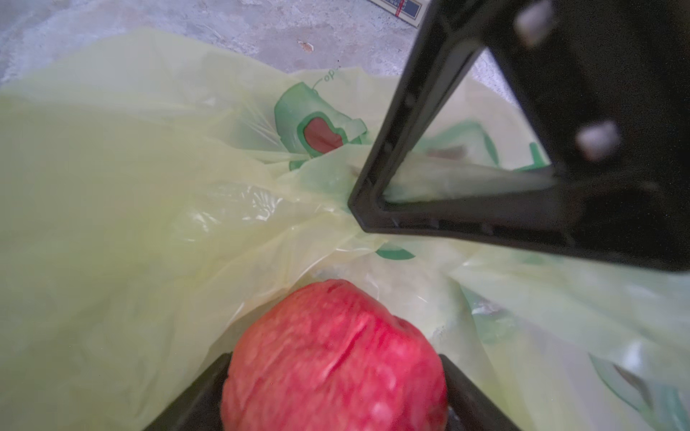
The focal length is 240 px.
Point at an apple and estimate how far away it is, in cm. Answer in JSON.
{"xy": [336, 355], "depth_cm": 6.5}
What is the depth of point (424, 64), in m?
0.062
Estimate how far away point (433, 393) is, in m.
0.069
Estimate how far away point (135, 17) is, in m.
0.141
